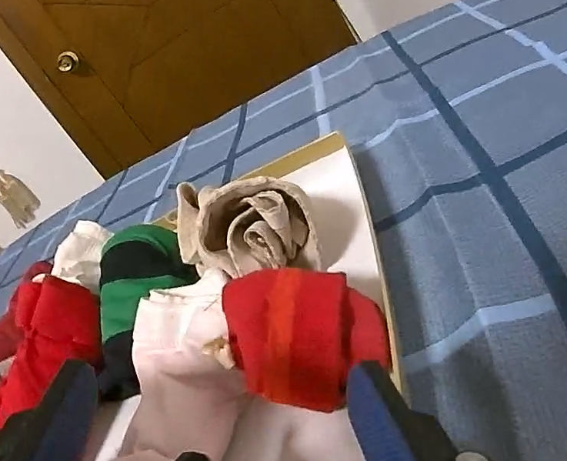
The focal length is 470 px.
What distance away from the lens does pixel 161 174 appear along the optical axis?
579 millimetres

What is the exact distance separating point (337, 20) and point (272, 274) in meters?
1.361

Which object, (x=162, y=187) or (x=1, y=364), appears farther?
(x=162, y=187)

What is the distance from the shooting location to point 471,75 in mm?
363

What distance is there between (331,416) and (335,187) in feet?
0.574

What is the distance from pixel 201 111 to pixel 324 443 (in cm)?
129.4

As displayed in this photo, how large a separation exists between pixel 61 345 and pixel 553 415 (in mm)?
255

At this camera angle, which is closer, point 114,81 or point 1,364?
point 1,364

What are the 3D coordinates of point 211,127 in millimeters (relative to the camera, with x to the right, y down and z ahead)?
(-96, -140, 625)

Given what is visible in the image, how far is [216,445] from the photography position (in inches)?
7.55

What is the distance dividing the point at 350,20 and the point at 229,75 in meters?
0.427

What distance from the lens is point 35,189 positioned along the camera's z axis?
1.319 m

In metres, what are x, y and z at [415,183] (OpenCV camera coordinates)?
(0.085, -0.030, 0.294)

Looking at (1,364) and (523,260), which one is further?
(1,364)

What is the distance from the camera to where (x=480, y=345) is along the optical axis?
18.1 centimetres

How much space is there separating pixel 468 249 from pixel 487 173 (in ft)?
0.209

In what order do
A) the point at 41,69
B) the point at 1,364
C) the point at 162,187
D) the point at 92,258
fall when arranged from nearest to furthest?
the point at 1,364
the point at 92,258
the point at 162,187
the point at 41,69

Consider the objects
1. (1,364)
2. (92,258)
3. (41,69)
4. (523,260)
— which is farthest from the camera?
(41,69)

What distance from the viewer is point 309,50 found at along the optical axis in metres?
1.388

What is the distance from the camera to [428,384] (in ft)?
0.608

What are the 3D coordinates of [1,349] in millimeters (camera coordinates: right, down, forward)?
(-207, 88, 297)

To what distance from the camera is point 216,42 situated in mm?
1304

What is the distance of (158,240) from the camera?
0.320 m
